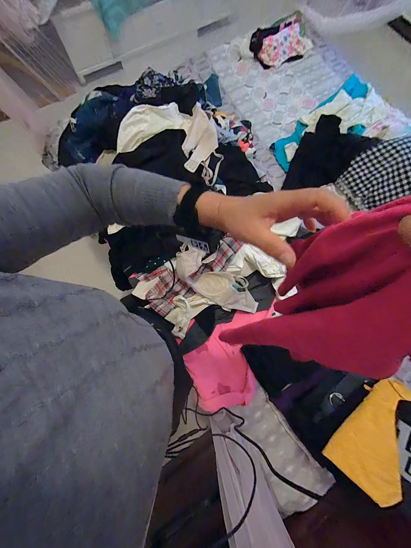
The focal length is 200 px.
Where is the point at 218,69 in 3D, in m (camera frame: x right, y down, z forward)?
(0.076, -1.191, 1.180)

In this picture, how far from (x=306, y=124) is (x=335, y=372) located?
1.23 m

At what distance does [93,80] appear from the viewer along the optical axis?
1.75 m

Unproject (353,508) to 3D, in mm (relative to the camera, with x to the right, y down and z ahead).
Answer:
(473, 753, 640)

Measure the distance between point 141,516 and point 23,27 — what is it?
2.33 meters

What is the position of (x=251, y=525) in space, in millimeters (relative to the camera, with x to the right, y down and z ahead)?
(102, 568, 448)

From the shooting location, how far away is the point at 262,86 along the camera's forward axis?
1.18m

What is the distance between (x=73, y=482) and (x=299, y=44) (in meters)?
1.95

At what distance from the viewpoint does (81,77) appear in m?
1.70

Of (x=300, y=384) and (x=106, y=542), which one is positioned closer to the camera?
(x=106, y=542)

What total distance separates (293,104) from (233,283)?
114.3 cm

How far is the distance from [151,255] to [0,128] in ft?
6.89

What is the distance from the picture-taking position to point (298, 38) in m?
1.20

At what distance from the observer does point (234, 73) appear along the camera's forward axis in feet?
4.01

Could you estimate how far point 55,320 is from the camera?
0.610ft

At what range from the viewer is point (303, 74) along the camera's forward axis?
1216mm

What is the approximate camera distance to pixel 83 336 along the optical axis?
0.635ft

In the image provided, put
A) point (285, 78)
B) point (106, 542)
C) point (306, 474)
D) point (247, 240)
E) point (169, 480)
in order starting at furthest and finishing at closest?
1. point (285, 78)
2. point (169, 480)
3. point (306, 474)
4. point (247, 240)
5. point (106, 542)

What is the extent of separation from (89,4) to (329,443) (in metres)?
2.73

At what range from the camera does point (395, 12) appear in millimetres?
1048

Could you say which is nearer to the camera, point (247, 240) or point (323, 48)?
point (247, 240)

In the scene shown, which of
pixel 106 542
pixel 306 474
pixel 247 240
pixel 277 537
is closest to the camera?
pixel 106 542

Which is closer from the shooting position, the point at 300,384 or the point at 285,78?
the point at 300,384
